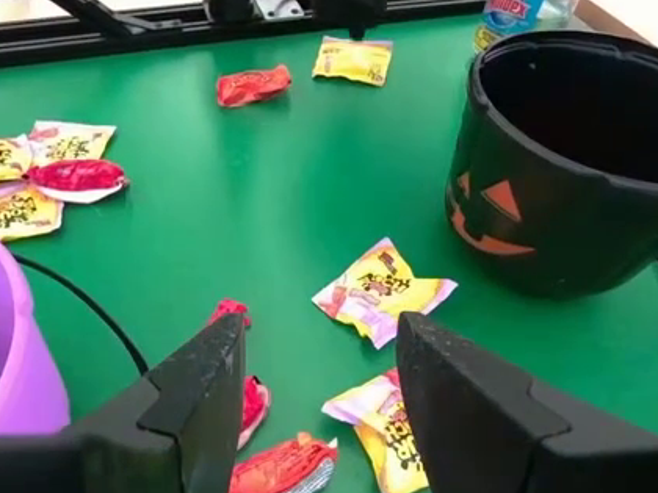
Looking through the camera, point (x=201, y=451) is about 0.07 meters away.
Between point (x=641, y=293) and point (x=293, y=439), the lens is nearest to point (x=293, y=439).
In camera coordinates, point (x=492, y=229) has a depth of 0.36 meters.
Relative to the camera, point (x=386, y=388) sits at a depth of 0.33 meters.
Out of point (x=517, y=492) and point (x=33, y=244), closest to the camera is point (x=517, y=492).
